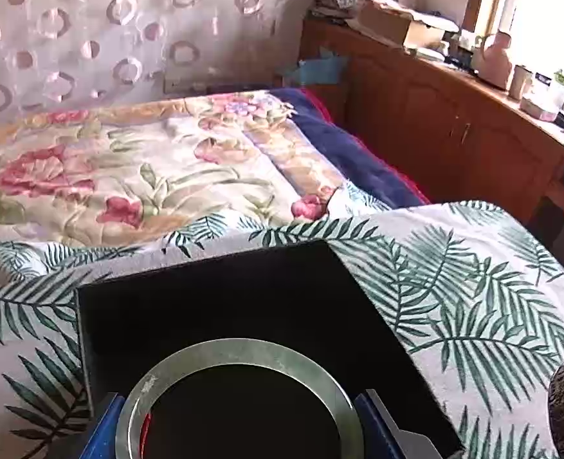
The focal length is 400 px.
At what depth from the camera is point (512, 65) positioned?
1302 millimetres

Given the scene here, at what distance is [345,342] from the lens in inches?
7.57

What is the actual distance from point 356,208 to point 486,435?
69.3 cm

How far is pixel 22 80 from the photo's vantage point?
1.48m

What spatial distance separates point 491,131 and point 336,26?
3.282ft

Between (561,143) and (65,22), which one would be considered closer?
(561,143)

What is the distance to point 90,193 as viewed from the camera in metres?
0.79

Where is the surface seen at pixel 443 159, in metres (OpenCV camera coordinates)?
(0.636, -0.290, 1.461)

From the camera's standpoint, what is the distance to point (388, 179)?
3.345ft

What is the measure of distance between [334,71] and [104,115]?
3.603 ft

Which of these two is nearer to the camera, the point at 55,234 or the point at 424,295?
the point at 424,295

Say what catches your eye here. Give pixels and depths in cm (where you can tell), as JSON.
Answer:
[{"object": "floral quilt", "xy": [89, 180], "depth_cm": 83.4}, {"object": "pale green jade bangle", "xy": [295, 367]}, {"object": "open black box", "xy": [218, 296], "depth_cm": 19.1}, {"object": "wooden counter", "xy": [501, 129], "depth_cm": 120.5}]

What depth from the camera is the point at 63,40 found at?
1.49 metres

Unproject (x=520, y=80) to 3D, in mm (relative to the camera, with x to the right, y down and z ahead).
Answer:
(940, -624, 1278)

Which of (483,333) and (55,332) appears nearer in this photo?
(55,332)

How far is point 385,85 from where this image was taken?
164.0cm

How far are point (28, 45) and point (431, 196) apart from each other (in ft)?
6.17

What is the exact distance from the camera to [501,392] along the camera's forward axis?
216mm
